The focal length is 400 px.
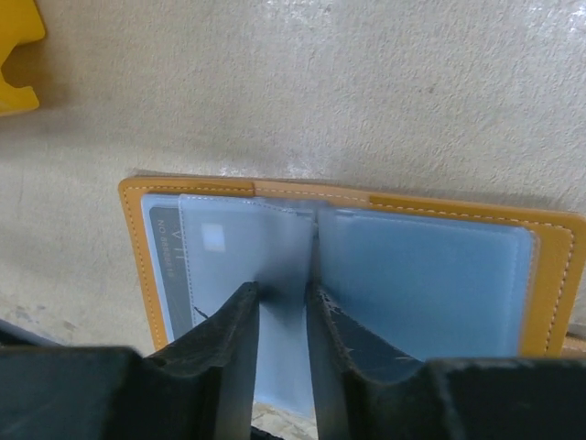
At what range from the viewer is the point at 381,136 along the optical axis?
0.123 m

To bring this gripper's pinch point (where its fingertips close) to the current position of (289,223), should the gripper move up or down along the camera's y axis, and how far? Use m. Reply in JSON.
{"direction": "up", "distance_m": 0.027}

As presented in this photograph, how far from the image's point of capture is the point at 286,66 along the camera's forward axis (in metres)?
0.125

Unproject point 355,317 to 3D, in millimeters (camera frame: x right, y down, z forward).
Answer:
(22, 34, 140)

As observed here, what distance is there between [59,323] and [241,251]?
14.1 centimetres

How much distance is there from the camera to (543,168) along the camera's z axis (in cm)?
11.2

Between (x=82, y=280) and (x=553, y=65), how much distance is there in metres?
0.210

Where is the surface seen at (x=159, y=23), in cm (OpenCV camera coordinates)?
(-4.5, -6.6, 13.3)

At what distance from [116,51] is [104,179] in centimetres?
5.2

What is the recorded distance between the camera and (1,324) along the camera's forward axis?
0.798ft

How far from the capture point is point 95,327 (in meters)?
0.210

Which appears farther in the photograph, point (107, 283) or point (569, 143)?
point (107, 283)

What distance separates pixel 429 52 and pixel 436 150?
0.028 meters

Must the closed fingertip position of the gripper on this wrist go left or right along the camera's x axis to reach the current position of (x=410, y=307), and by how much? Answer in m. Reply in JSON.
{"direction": "right", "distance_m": 0.042}

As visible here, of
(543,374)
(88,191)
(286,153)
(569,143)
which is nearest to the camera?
(543,374)

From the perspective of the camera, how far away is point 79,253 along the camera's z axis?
19.1 centimetres

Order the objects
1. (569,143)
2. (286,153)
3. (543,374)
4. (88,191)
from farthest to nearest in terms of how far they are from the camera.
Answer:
(88,191)
(286,153)
(569,143)
(543,374)

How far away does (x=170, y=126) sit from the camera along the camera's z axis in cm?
14.7

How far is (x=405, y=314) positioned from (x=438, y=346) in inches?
0.60

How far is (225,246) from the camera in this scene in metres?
0.150

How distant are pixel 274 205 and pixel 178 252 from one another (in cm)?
4.9

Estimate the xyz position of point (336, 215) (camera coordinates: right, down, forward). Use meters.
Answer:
(0.014, -0.001, 0.130)

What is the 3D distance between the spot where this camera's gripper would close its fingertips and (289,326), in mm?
14

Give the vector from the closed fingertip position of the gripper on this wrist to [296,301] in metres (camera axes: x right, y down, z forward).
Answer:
(0.004, 0.002, 0.000)

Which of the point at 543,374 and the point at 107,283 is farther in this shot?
the point at 107,283

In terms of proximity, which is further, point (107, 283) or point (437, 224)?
point (107, 283)

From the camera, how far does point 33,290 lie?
21.6 cm
